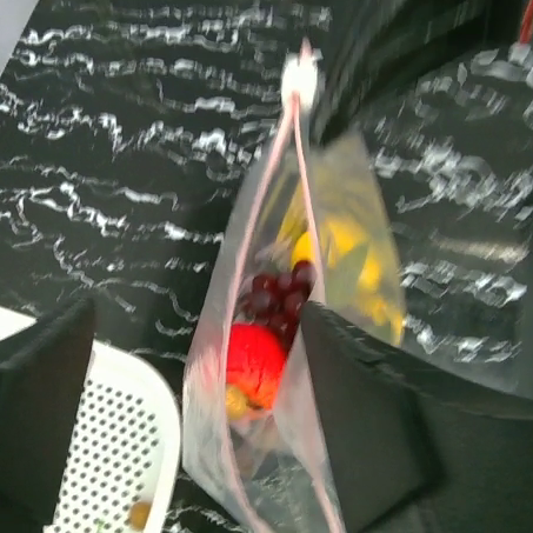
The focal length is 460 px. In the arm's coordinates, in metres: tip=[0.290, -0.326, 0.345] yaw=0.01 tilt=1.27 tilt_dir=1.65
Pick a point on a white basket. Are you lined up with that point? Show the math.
White basket: pixel (122, 462)
Going straight down, the gripper lands at: (264, 392)
Gap right in the picture: about -0.150 m
Gap up in the picture: about -0.056 m
Picture right, in the arm's axes = (cos(yaw), sin(yaw)) = (cos(0.01), sin(0.01)) = (1.000, 0.010)
Picture up, in the arm's axes = (-sin(yaw), cos(yaw)) = (-0.010, 1.000)
Move = gap right * picture right + gap up * picture up = -0.150 * (1.000, 0.010) + (-0.056) * (-0.010, 1.000) = (-0.149, -0.058) m
New position = tip + move = (0.290, -0.326) + (-0.149, -0.058) = (0.141, -0.384) m
Distance to move = sqrt((-0.149)^2 + (-0.058)^2) = 0.160 m
Lined up (within 0.02 m)? 0.160 >= 0.02, so no
